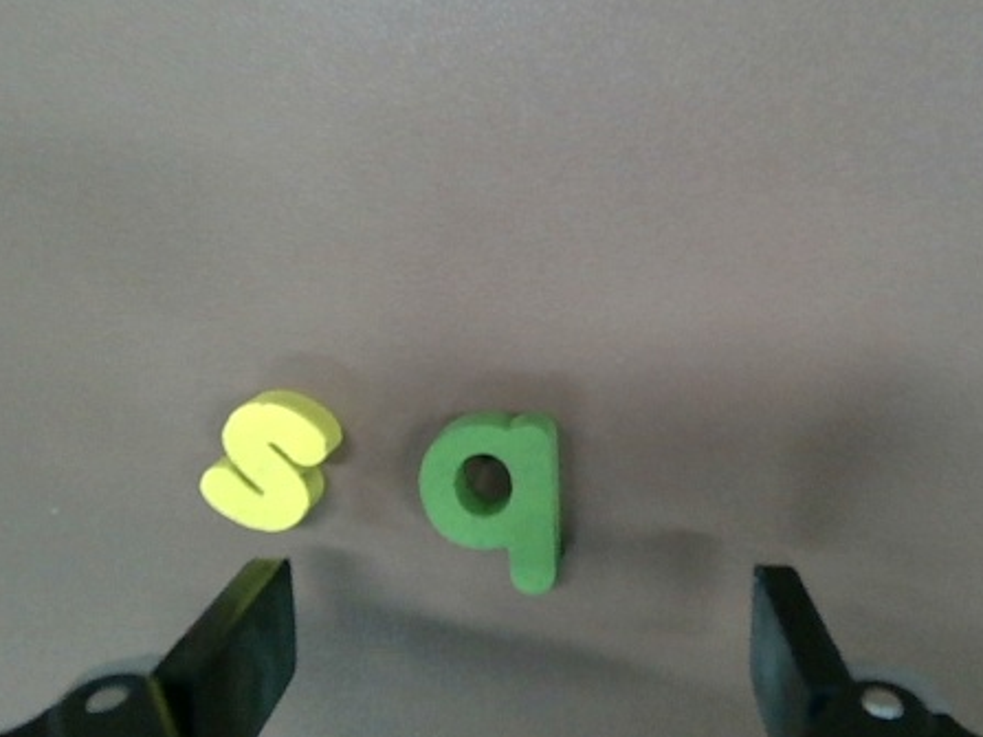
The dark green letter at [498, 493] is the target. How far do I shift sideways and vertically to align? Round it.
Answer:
left by 1 cm / up by 2 cm
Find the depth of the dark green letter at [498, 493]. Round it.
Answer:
16 cm
